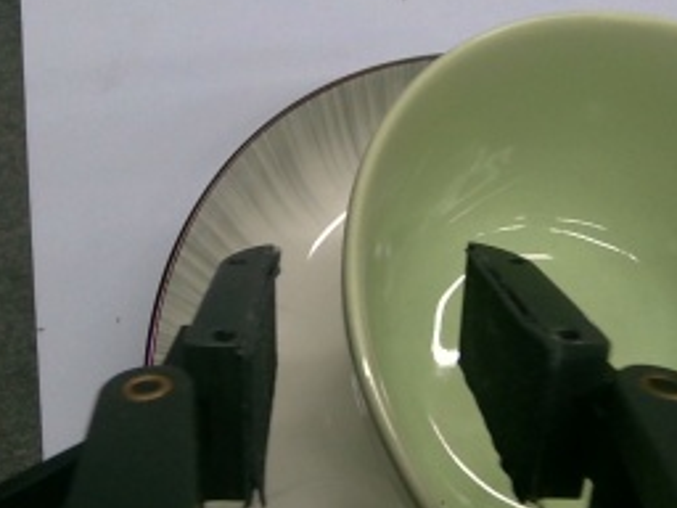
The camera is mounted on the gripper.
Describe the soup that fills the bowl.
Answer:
There is no soup in the bowl; it looks empty, with only shiny reflections inside.
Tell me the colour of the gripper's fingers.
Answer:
The gripper's fingers are black.
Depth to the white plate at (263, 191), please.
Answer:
Roughly 0.148 metres from the viewpoint.
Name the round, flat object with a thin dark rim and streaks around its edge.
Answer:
A plate.
